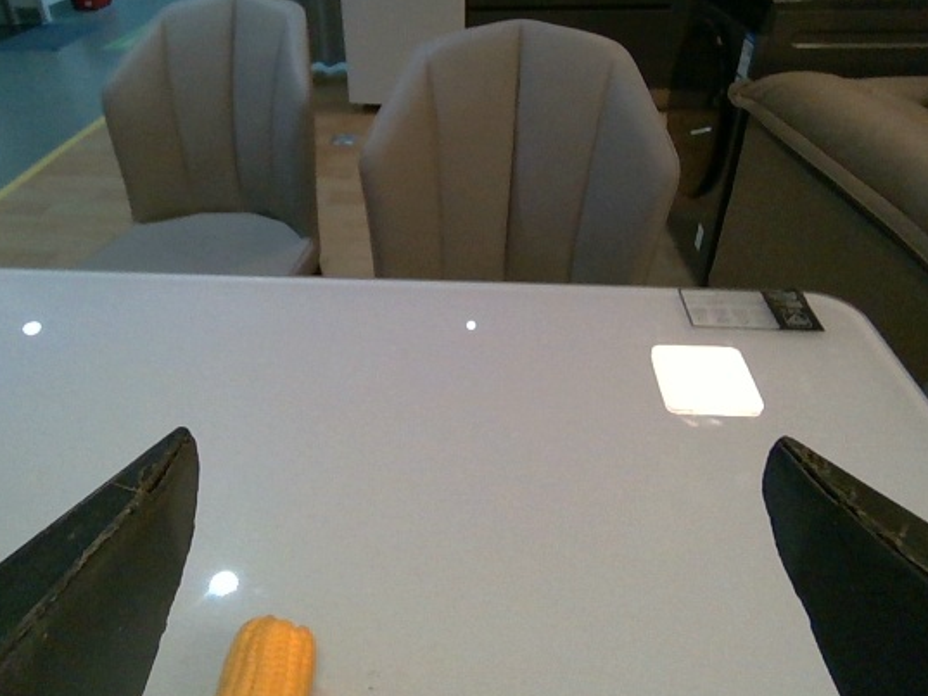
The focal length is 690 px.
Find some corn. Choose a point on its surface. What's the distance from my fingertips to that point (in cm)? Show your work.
Where the fingertips would meet: at (477, 457), depth ~ 10.0 cm
Corn: at (272, 657), depth ~ 37.7 cm
Forward = object depth - fingertip depth = 37.7 - 10.0 = 27.7 cm
Right of the fingertips ~ -9.1 cm
Down from the fingertips ~ 17.3 cm
Total distance = sqrt(forward**2 + right**2 + down**2) = sqrt(27.7**2 + (-9.1)**2 + 17.3**2) = 33.9 cm
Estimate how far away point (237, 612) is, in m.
0.454
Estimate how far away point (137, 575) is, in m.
0.081
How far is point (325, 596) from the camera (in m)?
0.468
